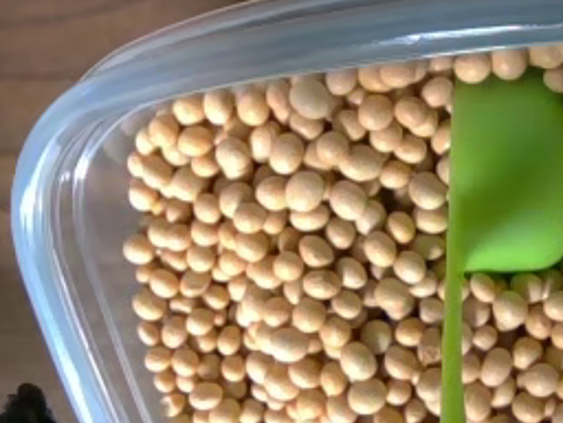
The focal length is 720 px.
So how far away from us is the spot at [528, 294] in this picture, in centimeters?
The spot at [528, 294] sits about 13.6 centimeters away.
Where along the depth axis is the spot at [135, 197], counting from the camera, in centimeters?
The spot at [135, 197] sits about 15.5 centimeters away.
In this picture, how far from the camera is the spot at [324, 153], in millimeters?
138 millimeters, roughly.
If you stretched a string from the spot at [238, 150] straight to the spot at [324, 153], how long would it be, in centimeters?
Around 1.7 centimeters.
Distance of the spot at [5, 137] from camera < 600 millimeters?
Yes.
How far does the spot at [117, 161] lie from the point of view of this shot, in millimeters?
It's roughly 148 millimeters from the lens.
